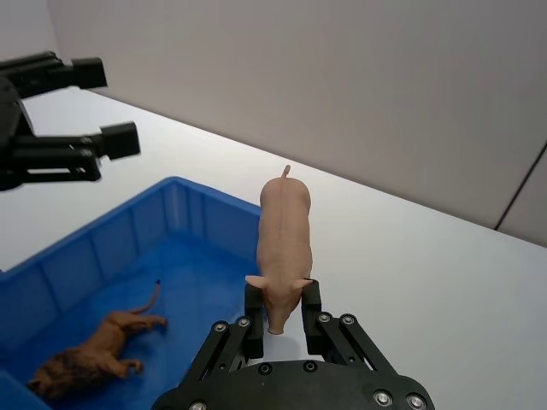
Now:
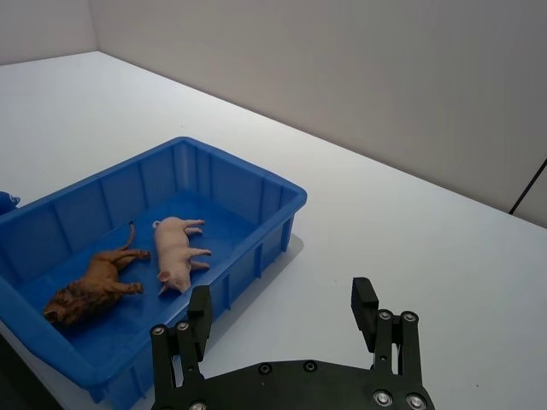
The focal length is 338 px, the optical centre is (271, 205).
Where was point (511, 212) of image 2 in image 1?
[496, 228]
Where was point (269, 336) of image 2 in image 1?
hidden
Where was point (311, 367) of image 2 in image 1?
on the gripper
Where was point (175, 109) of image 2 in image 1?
[156, 146]
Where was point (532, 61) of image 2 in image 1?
[503, 87]
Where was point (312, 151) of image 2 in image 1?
[299, 180]
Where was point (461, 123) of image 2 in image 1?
[442, 146]
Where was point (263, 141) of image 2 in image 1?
[249, 173]
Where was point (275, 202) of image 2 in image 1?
hidden
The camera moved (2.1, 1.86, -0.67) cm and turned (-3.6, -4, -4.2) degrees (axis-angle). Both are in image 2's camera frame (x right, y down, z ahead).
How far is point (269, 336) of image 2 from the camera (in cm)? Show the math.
In image 1: hidden, so can't triangulate
Estimated depth ≈ 29.3 cm
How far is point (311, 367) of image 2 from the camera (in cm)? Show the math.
In image 1: it moves with the camera, so can't triangulate
Estimated depth ≈ 11.3 cm
